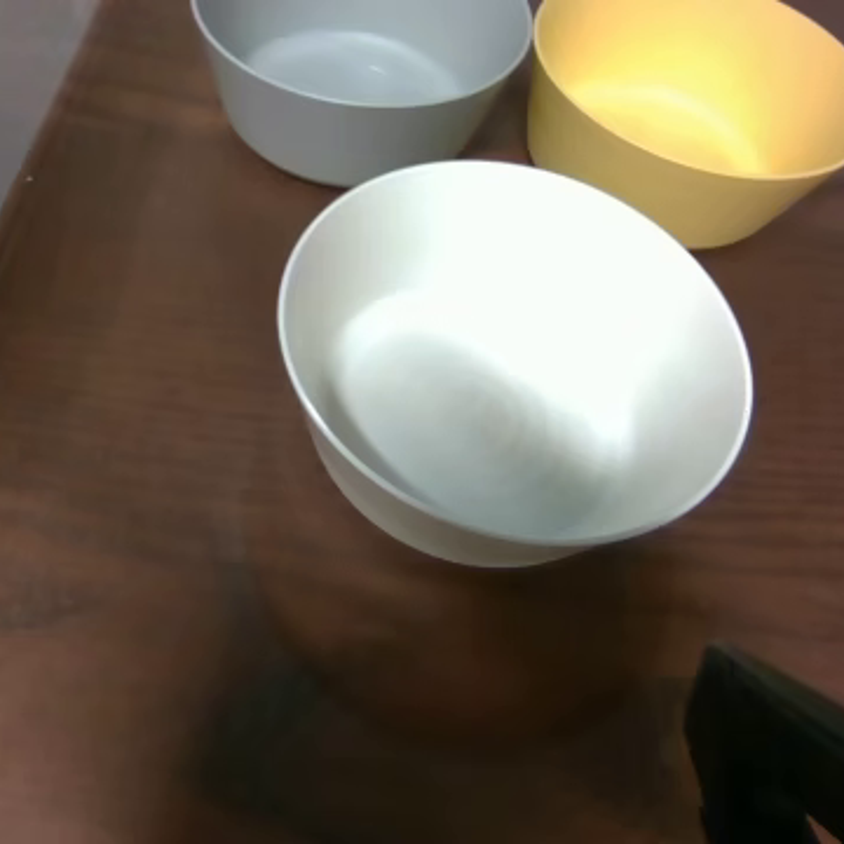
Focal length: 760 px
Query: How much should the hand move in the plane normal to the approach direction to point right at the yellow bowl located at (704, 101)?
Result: Right: 15.7 cm / up: 6.1 cm
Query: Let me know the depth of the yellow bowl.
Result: About 30.8 cm
